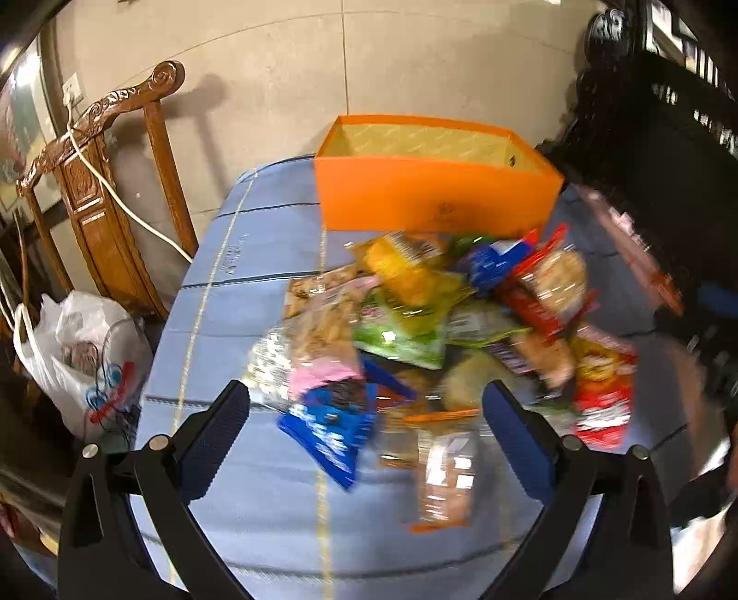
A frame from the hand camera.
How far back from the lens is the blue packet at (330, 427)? About 0.191 m.
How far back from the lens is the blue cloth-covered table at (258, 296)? About 0.331 m.
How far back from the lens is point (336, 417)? About 0.190 m.
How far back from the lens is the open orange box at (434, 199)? About 0.345 m.
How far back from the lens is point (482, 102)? About 0.426 m.
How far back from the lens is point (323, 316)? About 0.216 m.
